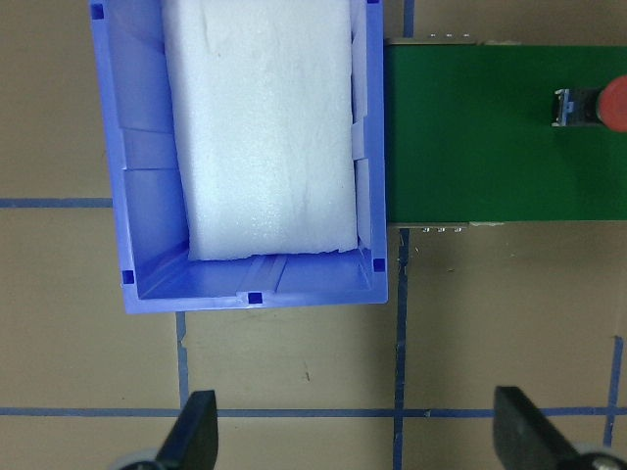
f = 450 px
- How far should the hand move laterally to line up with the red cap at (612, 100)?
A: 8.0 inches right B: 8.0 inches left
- A
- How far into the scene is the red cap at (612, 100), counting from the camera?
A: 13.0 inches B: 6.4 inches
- A
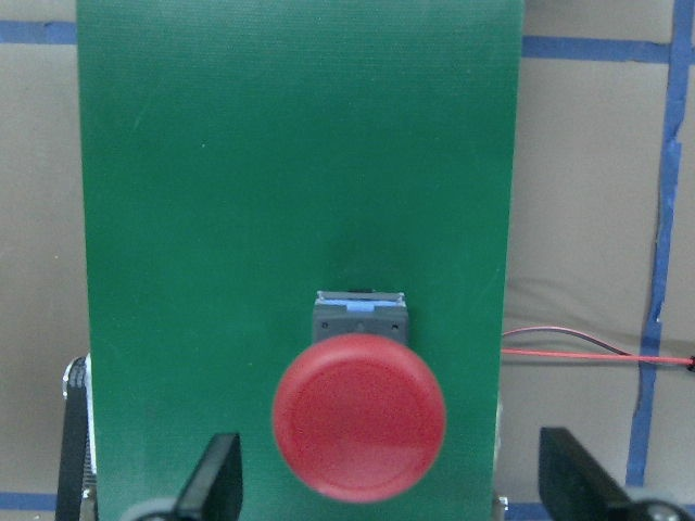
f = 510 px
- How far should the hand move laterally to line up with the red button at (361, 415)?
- 0.3 inches left
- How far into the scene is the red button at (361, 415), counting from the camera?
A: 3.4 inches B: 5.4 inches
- B
